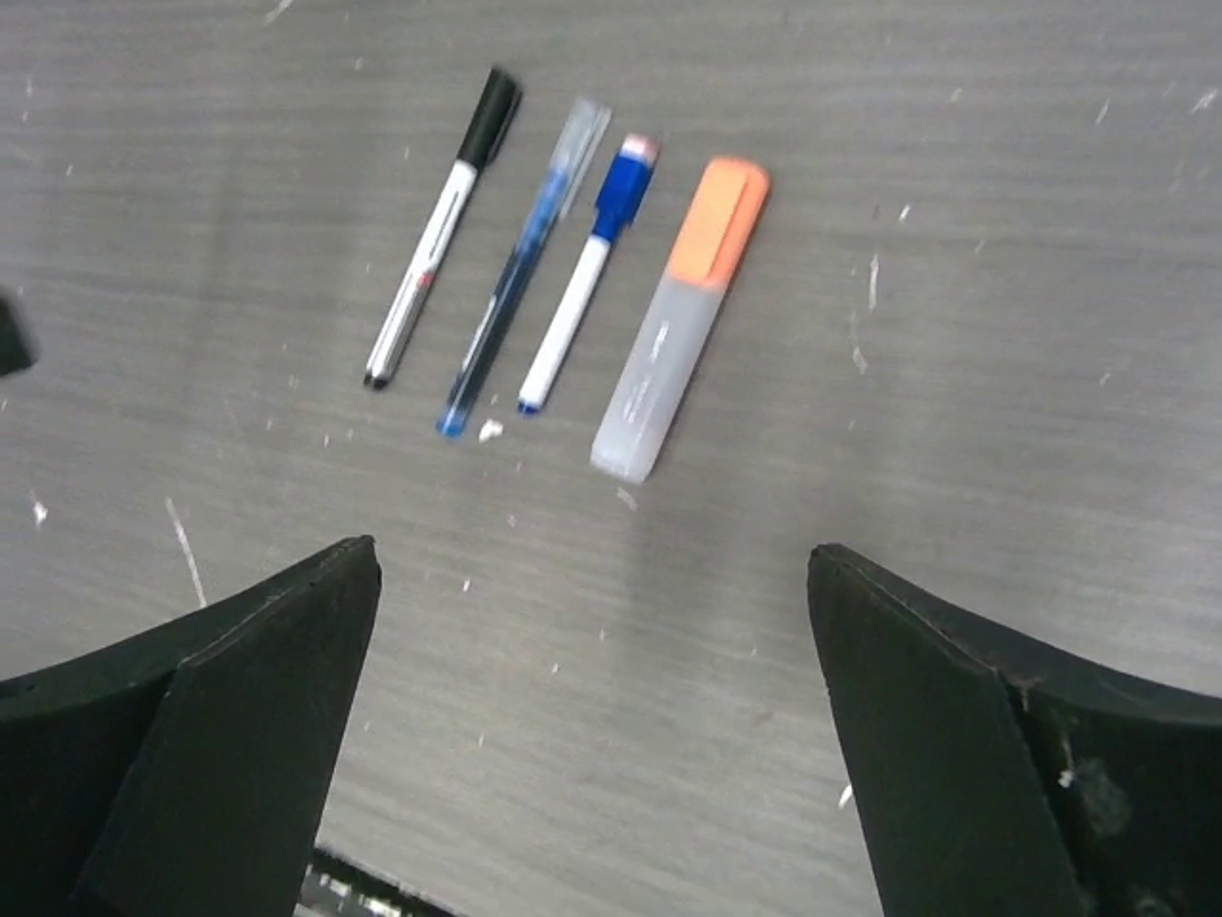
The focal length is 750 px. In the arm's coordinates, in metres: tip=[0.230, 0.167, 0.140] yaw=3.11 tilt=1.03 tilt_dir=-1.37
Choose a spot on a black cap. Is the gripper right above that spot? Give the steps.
Black cap: pixel (503, 94)
Spot straight below the gripper: (723, 555)
Gap right in the picture: about -0.083 m
Gap up in the picture: about 0.184 m
Picture right, in the arm's axes = (cos(yaw), sin(yaw)) = (cos(3.11), sin(3.11)) = (-1.000, 0.032)
Picture up, in the arm's axes = (-sin(yaw), cos(yaw)) = (-0.032, -1.000)
Move = gap right * picture right + gap up * picture up = -0.083 * (-1.000, 0.032) + 0.184 * (-0.032, -1.000) = (0.077, -0.187) m
Target = tip + move = (0.230, 0.167) + (0.077, -0.187) = (0.307, -0.020) m
Distance to move = sqrt(0.077^2 + (-0.187)^2) = 0.202 m
Lined up (within 0.02 m)? 0.202 >= 0.02, so no
